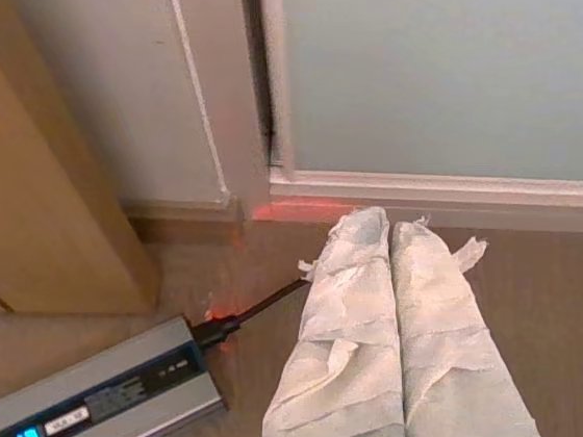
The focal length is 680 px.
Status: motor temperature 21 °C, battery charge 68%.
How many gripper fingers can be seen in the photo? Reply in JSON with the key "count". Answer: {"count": 2}
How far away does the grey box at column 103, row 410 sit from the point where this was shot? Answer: 672mm
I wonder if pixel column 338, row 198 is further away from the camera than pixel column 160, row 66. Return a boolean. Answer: true
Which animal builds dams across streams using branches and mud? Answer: Beavers build dams across streams using branches and mud.
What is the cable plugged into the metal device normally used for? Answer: It is normally used to carry electrical power or signals to or from a device.
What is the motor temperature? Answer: 21 °C
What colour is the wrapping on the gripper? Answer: The wrapping on the gripper is white.
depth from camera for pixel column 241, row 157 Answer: 709mm
